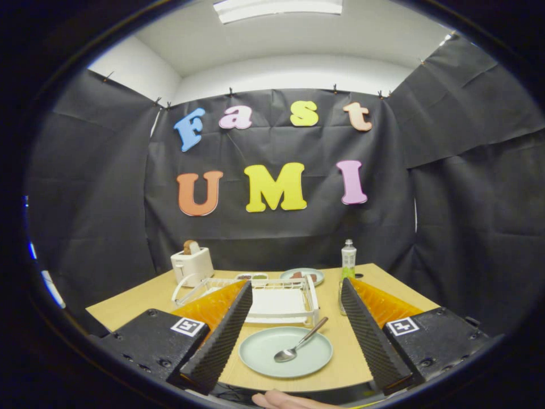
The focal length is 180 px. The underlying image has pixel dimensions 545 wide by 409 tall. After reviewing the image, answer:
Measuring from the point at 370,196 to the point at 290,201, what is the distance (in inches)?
18.93

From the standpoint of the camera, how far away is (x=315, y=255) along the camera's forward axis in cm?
96.8

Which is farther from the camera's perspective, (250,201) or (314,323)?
(250,201)

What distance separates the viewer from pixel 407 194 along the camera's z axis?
91.3cm

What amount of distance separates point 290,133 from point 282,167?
268mm

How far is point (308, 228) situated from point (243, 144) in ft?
2.271

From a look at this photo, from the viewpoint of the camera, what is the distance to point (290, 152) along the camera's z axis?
103.7cm

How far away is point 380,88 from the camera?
1.040 m

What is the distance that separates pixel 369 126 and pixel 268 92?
0.763m

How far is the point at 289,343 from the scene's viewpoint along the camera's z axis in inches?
11.36

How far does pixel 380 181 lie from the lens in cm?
97.6

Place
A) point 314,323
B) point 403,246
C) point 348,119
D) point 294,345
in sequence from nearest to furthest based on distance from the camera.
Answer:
point 294,345, point 314,323, point 403,246, point 348,119

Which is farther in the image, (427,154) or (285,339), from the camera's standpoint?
(427,154)

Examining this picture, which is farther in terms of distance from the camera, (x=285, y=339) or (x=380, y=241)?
(x=380, y=241)

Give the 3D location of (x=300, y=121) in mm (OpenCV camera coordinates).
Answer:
(161, -614, 1051)

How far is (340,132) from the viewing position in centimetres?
101.8

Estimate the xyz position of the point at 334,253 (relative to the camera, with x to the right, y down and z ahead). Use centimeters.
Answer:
(34.3, 31.7, 96.0)

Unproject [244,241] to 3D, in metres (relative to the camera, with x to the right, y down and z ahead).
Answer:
(-0.158, 0.236, 1.002)

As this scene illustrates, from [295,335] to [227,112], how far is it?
4.444 ft

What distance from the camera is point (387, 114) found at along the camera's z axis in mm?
991

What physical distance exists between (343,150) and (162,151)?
1.218 m

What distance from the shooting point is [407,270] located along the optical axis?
34.40 inches

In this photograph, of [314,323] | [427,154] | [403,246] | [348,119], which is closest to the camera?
[314,323]
